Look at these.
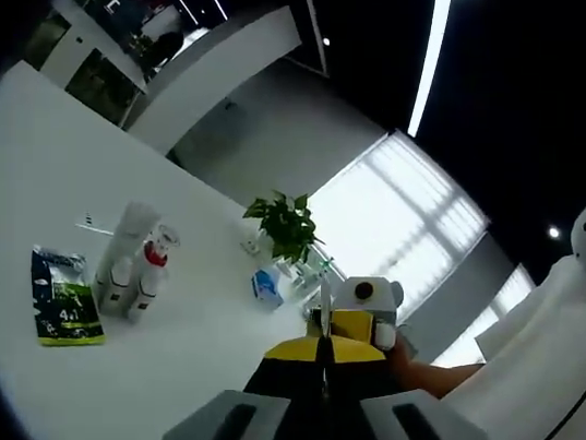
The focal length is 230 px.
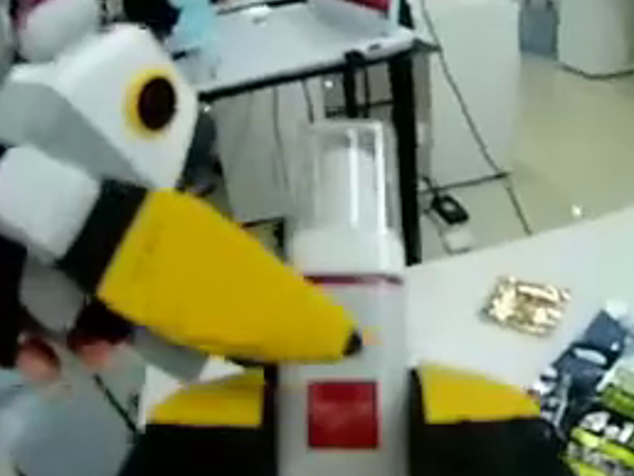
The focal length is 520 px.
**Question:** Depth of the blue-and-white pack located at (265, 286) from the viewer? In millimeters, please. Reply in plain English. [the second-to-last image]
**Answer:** Its depth is about 794 mm.

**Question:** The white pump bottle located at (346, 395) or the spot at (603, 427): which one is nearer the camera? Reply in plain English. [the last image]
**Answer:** Looks like the white pump bottle located at (346, 395).

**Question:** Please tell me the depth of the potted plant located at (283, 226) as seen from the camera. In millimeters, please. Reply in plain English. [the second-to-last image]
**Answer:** I'd estimate 1044 mm.

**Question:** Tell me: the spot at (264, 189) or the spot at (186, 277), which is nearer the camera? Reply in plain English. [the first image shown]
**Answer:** Pretty sure it's the spot at (186, 277).

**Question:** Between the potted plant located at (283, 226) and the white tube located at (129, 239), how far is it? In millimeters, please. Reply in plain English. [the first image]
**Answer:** Best guess: 811 mm.

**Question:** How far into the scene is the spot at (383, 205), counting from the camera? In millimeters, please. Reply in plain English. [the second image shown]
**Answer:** Around 118 mm.

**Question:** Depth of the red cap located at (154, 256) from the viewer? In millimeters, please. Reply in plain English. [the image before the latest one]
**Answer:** Its depth is about 293 mm.

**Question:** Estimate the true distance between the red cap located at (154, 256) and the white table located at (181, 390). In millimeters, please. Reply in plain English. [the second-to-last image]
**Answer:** Roughly 215 mm in a straight line.

